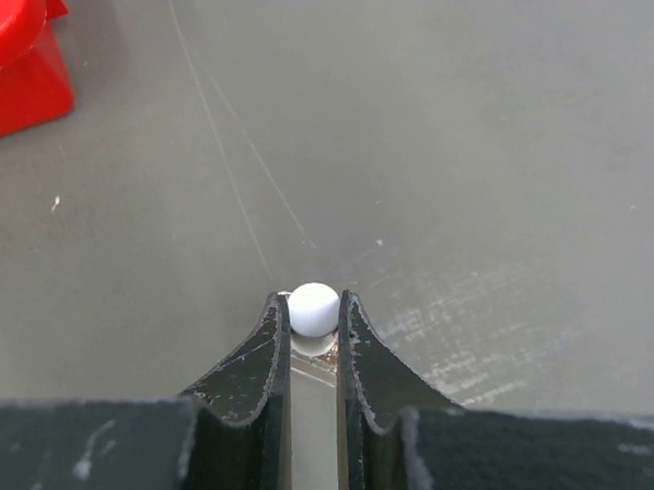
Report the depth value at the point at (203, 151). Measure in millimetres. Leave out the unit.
222
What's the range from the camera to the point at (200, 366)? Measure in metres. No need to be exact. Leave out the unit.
0.20
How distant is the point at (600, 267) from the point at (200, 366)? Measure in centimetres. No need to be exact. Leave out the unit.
18
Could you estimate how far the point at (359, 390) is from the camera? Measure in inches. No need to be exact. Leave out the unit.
3
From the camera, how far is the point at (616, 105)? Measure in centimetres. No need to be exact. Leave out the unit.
24
